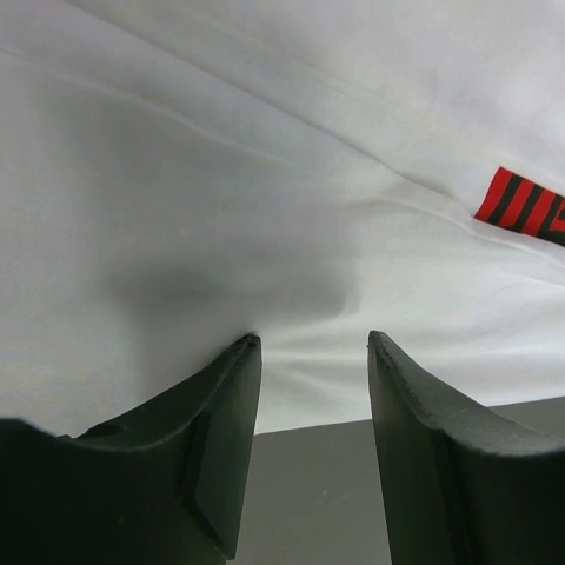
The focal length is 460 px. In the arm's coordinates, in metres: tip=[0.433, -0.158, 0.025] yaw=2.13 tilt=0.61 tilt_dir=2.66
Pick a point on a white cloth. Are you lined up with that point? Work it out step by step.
White cloth: at (166, 179)
Spot straight below the gripper: (299, 330)
Error right in the image ≈ -0.034 m
Error up in the image ≈ 0.060 m
Image right, in the arm's axes = (cos(yaw), sin(yaw)) = (cos(2.13), sin(2.13)) = (-0.531, 0.848)
Image up, in the arm's axes = (-sin(yaw), cos(yaw)) = (-0.848, -0.531)
Move = error right * image right + error up * image up = -0.034 * (-0.531, 0.848) + 0.060 * (-0.848, -0.531) = (-0.033, -0.061) m
Target = tip + move = (0.433, -0.158) + (-0.033, -0.061) = (0.400, -0.219) m
Length of the move = sqrt((-0.033)^2 + (-0.061)^2) = 0.069 m
Lined up (within 0.02 m)? 0.069 >= 0.02, so no
